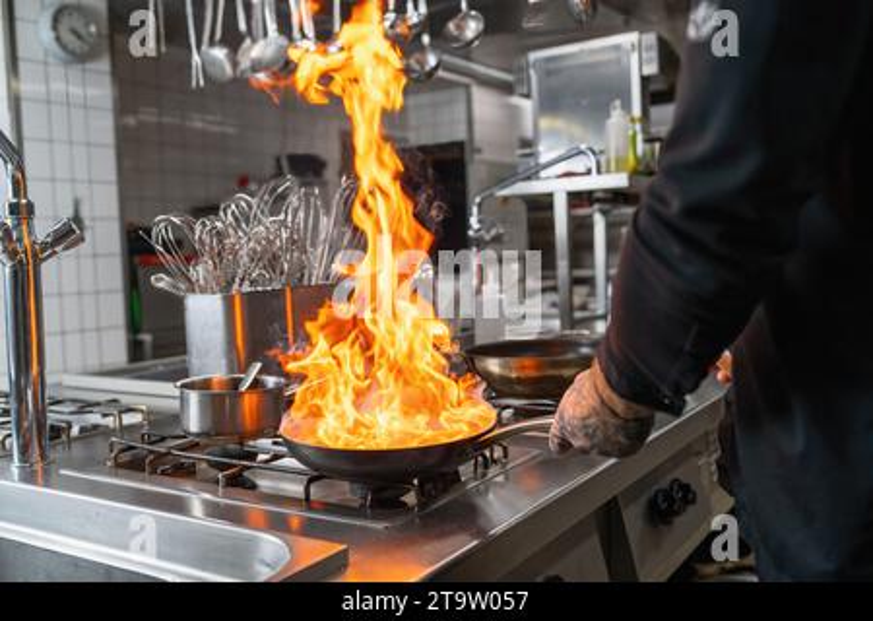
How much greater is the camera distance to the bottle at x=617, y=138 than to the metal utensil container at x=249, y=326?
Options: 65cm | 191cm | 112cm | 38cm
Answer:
112cm
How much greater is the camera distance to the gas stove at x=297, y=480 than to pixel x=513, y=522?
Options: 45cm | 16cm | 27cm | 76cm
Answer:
27cm
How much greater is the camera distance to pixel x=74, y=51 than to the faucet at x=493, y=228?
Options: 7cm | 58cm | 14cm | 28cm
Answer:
58cm
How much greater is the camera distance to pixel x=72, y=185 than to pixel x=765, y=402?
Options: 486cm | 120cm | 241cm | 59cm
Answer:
241cm
